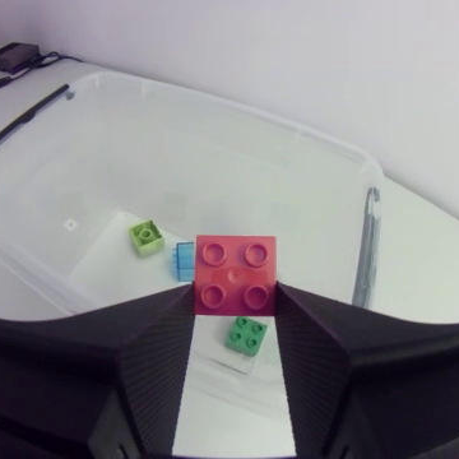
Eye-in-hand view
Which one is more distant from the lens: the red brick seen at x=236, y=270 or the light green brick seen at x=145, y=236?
light green brick
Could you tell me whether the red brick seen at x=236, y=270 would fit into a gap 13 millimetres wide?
no
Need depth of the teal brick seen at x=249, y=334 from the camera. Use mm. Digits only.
260
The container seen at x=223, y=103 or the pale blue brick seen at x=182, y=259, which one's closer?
container
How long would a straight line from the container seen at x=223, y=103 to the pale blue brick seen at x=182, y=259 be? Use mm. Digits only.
160
